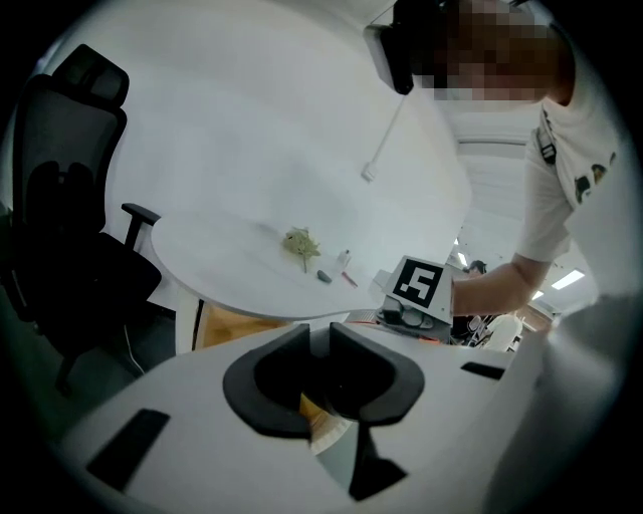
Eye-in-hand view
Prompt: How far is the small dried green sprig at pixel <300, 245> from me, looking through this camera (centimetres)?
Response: 61.1 cm.

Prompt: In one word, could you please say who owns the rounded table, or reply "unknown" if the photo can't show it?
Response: Unknown

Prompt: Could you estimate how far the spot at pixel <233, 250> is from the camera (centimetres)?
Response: 34.9 cm.

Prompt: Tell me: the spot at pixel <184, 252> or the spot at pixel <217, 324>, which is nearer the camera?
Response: The spot at pixel <184, 252>.

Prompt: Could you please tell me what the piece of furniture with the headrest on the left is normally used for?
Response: It is normally used for sitting on, such as at a desk.

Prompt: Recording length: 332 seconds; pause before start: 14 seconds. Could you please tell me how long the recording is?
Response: The recording is 332 seconds long.

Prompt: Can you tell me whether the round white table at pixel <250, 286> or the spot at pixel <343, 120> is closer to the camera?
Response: The round white table at pixel <250, 286>.

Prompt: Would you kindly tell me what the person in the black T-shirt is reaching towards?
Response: The person's T-shirt is actually white, and their arm reaches towards the box with the black-and-white square marker.

